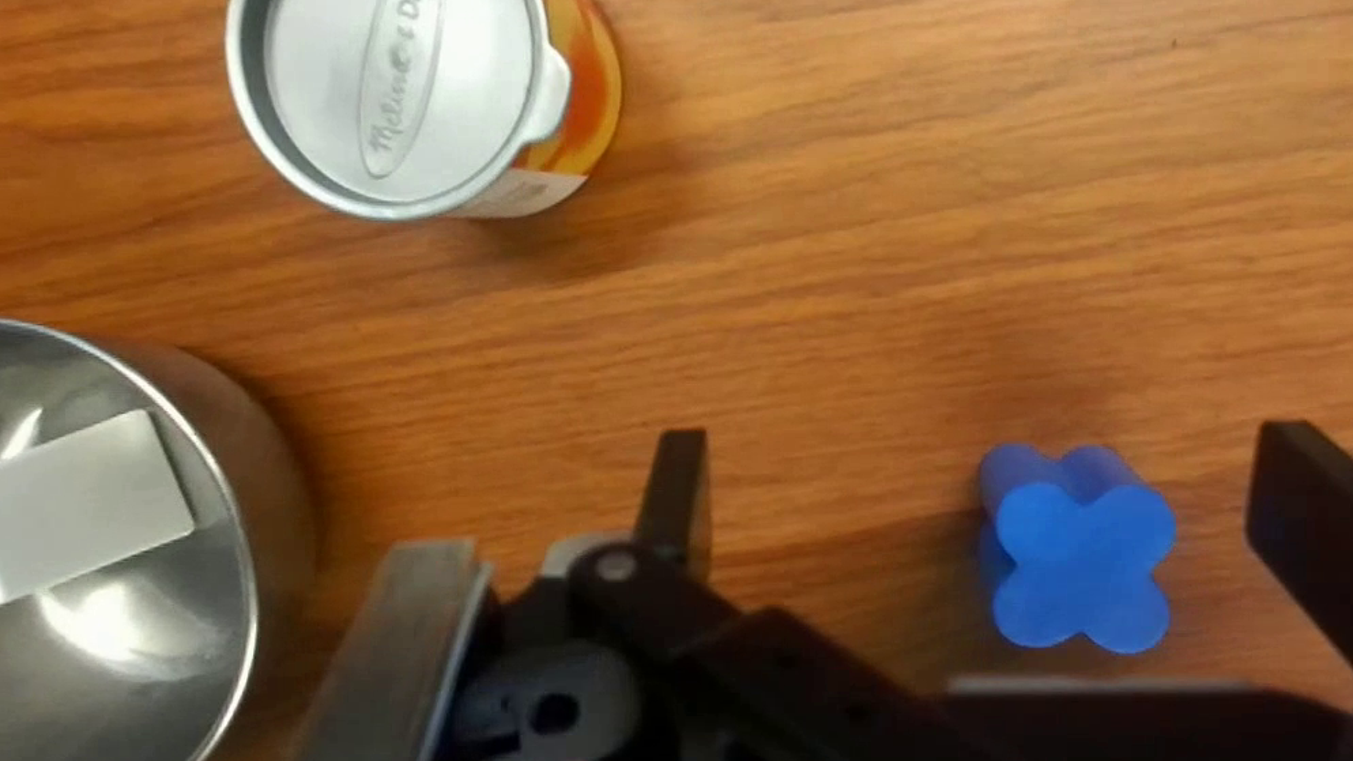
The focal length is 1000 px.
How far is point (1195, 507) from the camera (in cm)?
24.9
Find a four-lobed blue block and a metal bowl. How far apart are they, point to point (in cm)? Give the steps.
Four-lobed blue block: pixel (1082, 565), depth ≈ 21.2 cm
Metal bowl: pixel (270, 516), depth ≈ 22.9 cm
Gap across the image ≈ 18.2 cm
Depth gap = 22.9 - 21.2 = 1.7 cm
Distance = √(gap across the image² + depth gap²) = √(18.2² + 1.7²) = 18.3 cm
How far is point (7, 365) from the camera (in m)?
0.246
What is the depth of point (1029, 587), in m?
0.214
